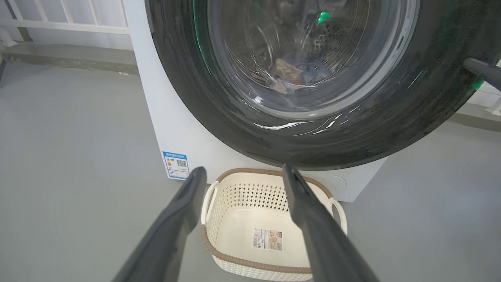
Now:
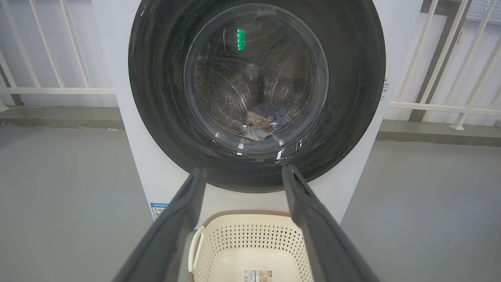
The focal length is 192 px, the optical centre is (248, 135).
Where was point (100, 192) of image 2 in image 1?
[111, 136]
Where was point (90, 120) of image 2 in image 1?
[100, 61]
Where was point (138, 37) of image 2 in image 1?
out of view
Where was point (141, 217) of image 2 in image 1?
[153, 165]
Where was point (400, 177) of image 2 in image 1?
[424, 157]
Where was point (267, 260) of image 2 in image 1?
[278, 221]
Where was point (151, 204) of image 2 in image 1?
[164, 154]
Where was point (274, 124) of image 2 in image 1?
[306, 78]
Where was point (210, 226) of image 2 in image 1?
[224, 181]
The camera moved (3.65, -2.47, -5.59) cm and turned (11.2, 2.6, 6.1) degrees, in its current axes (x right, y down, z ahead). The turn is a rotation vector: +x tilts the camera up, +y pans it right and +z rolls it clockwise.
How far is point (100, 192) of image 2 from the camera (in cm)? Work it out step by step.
Match in image 1: (111, 136)
Lens distortion: small
Without the rotation = (111, 136) rotated by (-11.2, -2.6, -6.1) degrees = (96, 191)
Parallax in x = 96 - 100 = -4 px, too small to triangulate
Depth: about 74.6 cm
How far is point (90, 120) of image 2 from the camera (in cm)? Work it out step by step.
Match in image 1: (100, 61)
Lens distortion: small
Without the rotation = (100, 61) rotated by (-11.2, -2.6, -6.1) degrees = (88, 116)
Parallax in y = 116 - 120 = -4 px, too small to triangulate
Depth: about 111.2 cm
